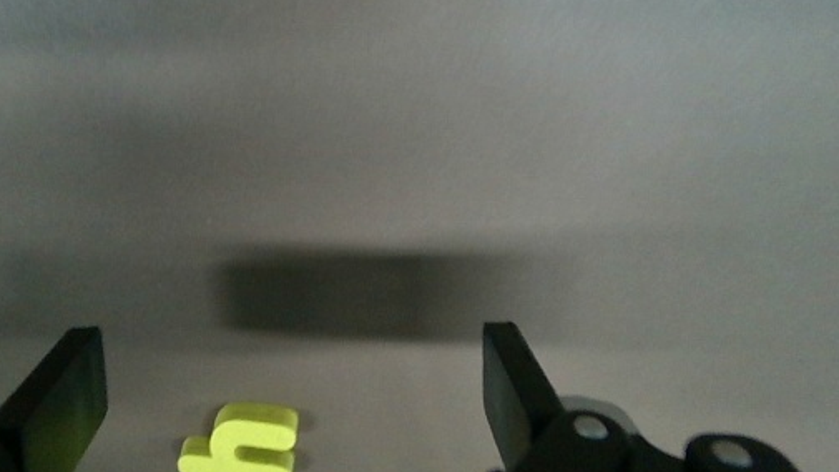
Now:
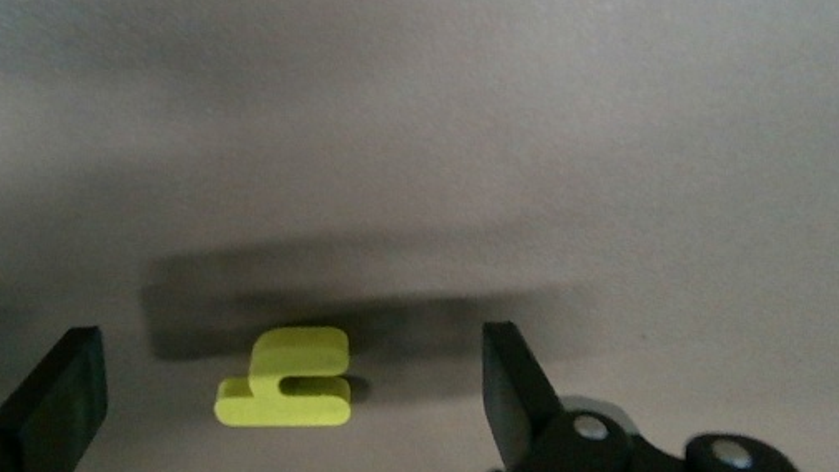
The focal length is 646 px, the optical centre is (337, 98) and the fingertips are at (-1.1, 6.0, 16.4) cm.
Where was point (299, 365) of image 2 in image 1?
[253, 437]
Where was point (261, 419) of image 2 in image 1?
out of view
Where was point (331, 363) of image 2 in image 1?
[280, 439]
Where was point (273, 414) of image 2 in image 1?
out of view
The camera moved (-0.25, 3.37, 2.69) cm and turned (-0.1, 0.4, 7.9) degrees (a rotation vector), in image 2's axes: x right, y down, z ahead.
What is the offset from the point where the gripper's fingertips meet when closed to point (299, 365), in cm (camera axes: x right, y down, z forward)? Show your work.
Match in image 1: (253, 437)
Lens distortion: small
Without the rotation = (253, 437) rotated by (0.1, -0.4, -7.9) degrees = (296, 444)
Shift in y = 444 - 365 = 79 px
Pixels from centre = 444 - 98 = 346 px
Depth = (focal length * move down - pixels from centre * move ahead) / shift = (646 * 3.37 - 346 * 2.69) / 79 = (2177.02 - 930.74) / 79 = 1246.28 / 79 = 15.8 cm
Right of the camera = (x - centre x) * depth / focal length = (299 - 337) * 15.8 / 646 = -0.9 cm
Down from the camera = (y - centre y) * depth / focal length = (365 - 98) * 15.8 / 646 = 6.5 cm
From the fingertips = (right, down, depth) - fingertips = (-0.9, 6.5, 15.8) - (-1.1, 6.0, 16.4) = (0.2, 0.5, -0.6) cm
Between the fingers? yes
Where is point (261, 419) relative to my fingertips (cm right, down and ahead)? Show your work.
Match in image 1: out of view, so can't triangulate
Depth ~ 15.8 cm
Right of the camera = (x - centre x) * depth / focal length = (261 - 337) * 15.8 / 646 = -1.9 cm
Down from the camera = (y - centre y) * depth / focal length = (419 - 98) * 15.8 / 646 = 7.9 cm
From the fingertips = (right, down, depth) - fingertips = (-1.9, 7.9, 15.8) - (-1.1, 6.0, 16.4) = (-0.8, 1.9, -0.6) cm
Between the fingers? no
